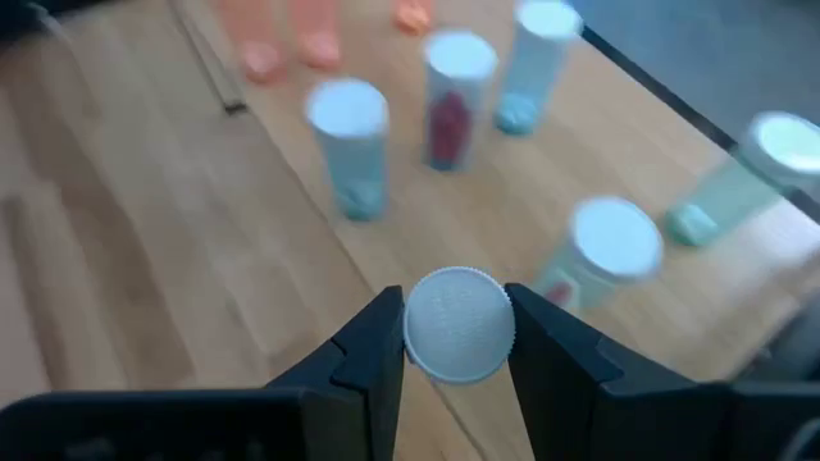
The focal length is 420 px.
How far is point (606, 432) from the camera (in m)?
0.057
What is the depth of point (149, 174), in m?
0.371
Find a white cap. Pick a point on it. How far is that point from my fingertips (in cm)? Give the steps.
Where the fingertips would meet: at (458, 301), depth ≈ 10.9 cm
White cap: at (459, 320), depth ≈ 9.5 cm
Forward = object depth − fingertip depth = 9.5 − 10.9 = -1.4 cm
Right of the fingertips ≈ -0.1 cm
Down from the fingertips ≈ 0.2 cm
Distance = √(forward² + right² + down²) = √((-1.4)² + (-0.1)² + 0.2²) = 1.4 cm
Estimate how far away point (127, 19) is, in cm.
46.6
